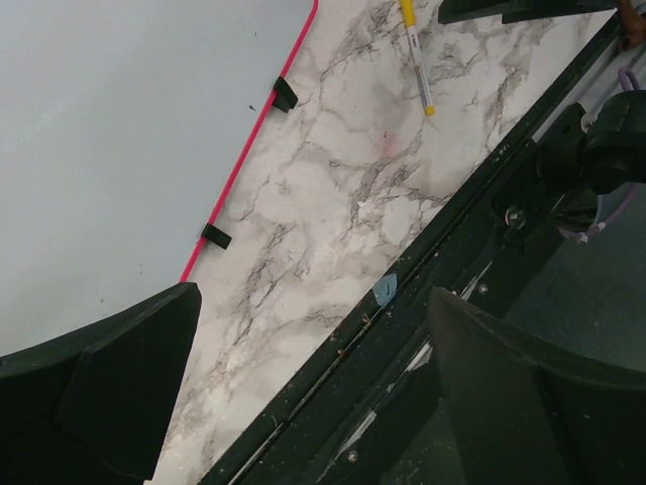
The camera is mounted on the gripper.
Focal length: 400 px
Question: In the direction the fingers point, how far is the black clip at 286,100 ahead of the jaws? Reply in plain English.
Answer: In the pointing direction, the distance still to close between the jaws and the black clip at 286,100 is 26.4 cm.

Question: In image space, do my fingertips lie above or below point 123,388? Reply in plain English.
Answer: The fingertips appear above point 123,388 in the picture.

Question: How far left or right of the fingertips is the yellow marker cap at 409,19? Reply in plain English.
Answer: The left/right gap between the gripper fingers and the yellow marker cap at 409,19 measures 10.1 cm to the right.

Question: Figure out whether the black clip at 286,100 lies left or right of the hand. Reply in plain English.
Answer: Compared with the jaws, the black clip at 286,100 is off to the left.

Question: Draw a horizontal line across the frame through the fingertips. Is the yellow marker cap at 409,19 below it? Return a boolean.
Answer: False.

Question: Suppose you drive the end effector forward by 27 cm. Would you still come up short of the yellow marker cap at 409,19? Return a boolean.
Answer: true

